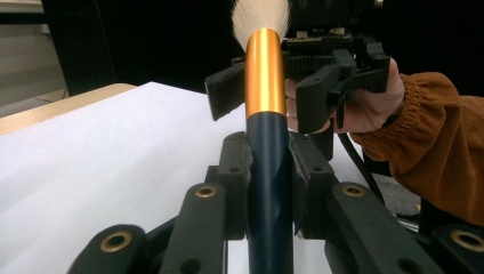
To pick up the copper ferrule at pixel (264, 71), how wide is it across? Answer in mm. 14mm, roughly.
